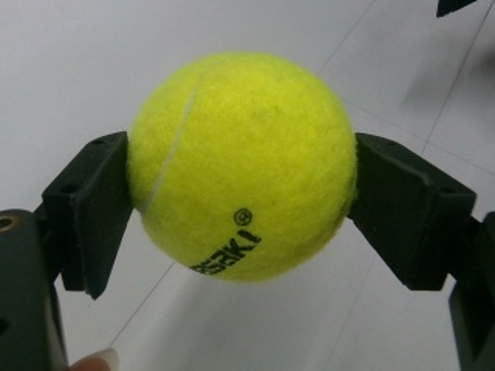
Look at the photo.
the tennis ball grip opening (centimetres)	6
